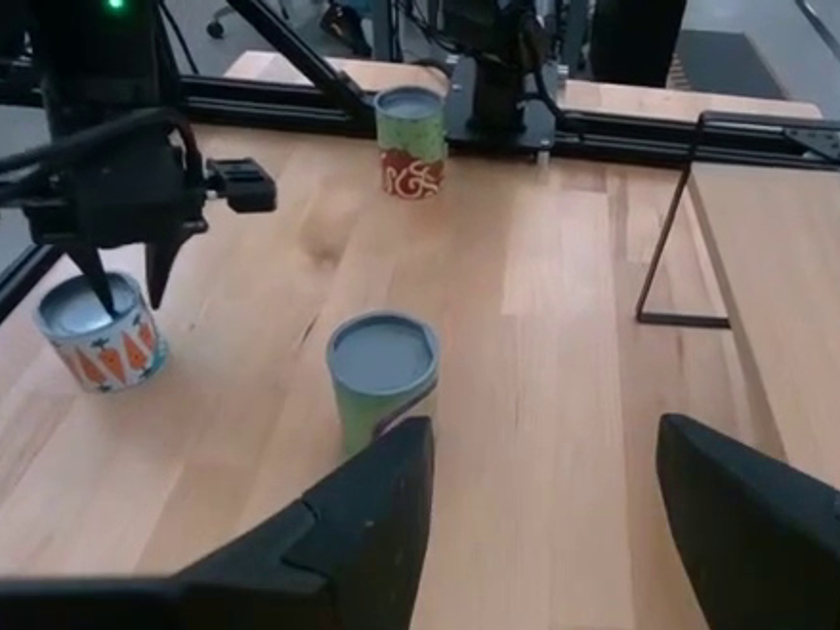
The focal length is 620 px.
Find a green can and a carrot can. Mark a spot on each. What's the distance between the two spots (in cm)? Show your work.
Green can: pixel (380, 344), depth ≈ 36.3 cm
Carrot can: pixel (109, 344), depth ≈ 40.2 cm
Difference in the image plane ≈ 18.6 cm
Depth difference = 40.2 - 36.3 = 3.9 cm
Straight-line distance = √(difference in the image plane² + depth difference²) = √(18.6² + 3.9²) = 19.0 cm
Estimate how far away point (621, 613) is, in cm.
34.5
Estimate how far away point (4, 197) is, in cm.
32.2
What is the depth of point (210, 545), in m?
0.36
